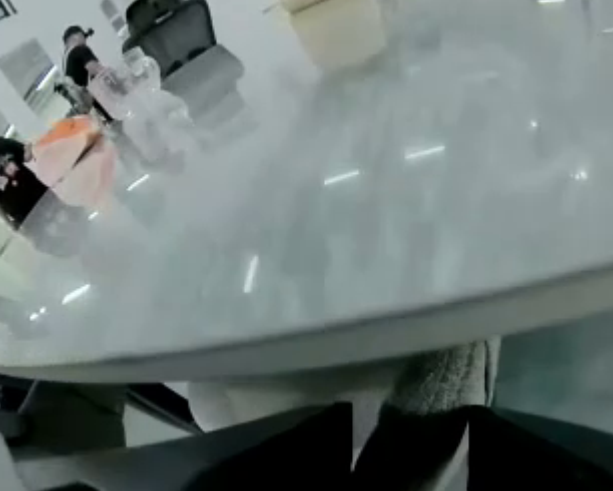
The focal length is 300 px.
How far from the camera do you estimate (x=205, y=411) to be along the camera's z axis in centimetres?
39.3

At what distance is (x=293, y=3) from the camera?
0.283 m

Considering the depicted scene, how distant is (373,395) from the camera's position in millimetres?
285

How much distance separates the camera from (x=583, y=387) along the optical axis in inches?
16.63
